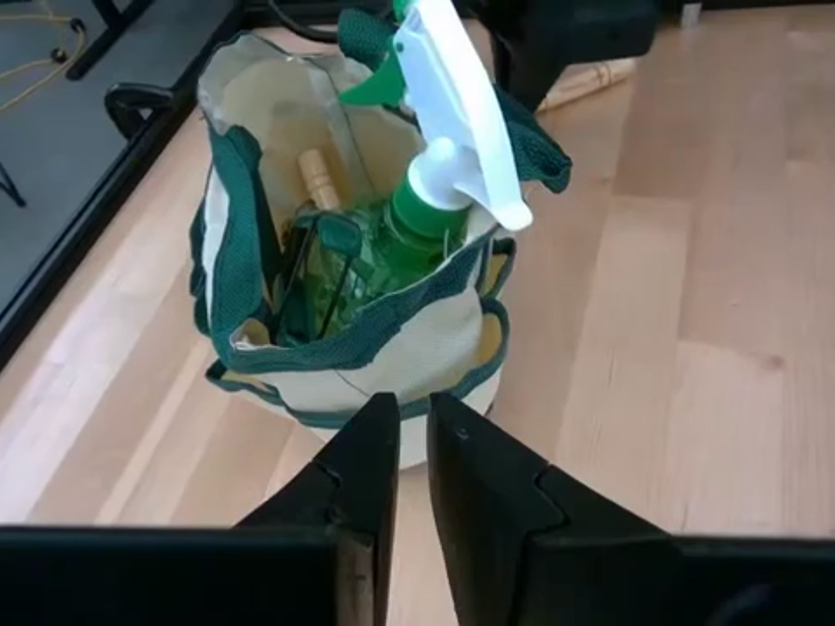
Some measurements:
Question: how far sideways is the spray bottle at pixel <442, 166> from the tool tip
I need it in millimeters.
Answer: Seen from the wrist camera, the spray bottle at pixel <442, 166> is offset from the fingertips by 19 mm to the right.

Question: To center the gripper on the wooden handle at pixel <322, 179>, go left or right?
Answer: Relative to the gripper, the wooden handle at pixel <322, 179> is on the left.

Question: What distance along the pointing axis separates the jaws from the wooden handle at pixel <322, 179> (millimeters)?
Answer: Projected onto the approach axis, the distance from the fingertips to the wooden handle at pixel <322, 179> comes to 251 mm.

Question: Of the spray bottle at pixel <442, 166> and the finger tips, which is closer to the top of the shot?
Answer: The spray bottle at pixel <442, 166> is nearer the top of the shot than the finger tips.

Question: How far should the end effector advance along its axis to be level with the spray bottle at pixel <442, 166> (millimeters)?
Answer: Looking down the gripper's axis, the fingertips are behind the spray bottle at pixel <442, 166> by 105 mm.

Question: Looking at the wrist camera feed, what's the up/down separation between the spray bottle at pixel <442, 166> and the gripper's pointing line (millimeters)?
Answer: Seen from the wrist camera, the spray bottle at pixel <442, 166> sits off the gripper axis vertically, at 38 mm up.

